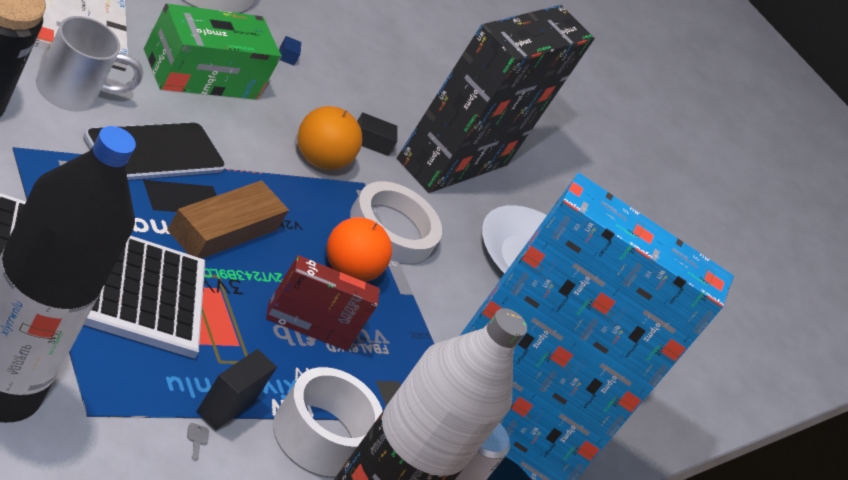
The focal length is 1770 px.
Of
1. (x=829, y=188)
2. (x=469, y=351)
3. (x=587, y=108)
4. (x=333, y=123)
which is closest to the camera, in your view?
(x=469, y=351)

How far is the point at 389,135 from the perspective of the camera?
2089mm

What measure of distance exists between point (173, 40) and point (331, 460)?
1.814 feet

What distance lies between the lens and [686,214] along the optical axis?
2.327 meters

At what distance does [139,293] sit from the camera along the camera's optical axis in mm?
1724

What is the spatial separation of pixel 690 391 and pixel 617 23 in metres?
0.737

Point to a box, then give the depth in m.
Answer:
(322, 303), 1.786 m

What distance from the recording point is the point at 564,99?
7.825 ft

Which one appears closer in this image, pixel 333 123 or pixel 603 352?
pixel 603 352

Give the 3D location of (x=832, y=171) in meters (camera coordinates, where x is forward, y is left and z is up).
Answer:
(2.600, -0.601, 0.101)

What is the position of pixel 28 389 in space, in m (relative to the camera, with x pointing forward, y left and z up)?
(1.533, 0.343, -0.130)

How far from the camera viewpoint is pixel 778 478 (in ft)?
9.749

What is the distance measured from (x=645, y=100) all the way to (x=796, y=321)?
0.405m

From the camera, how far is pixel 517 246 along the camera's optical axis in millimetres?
2093

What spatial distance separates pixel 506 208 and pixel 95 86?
1.703 feet

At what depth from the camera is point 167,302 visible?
1.729m

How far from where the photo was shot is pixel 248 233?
1860mm

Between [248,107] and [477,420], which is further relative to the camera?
[248,107]
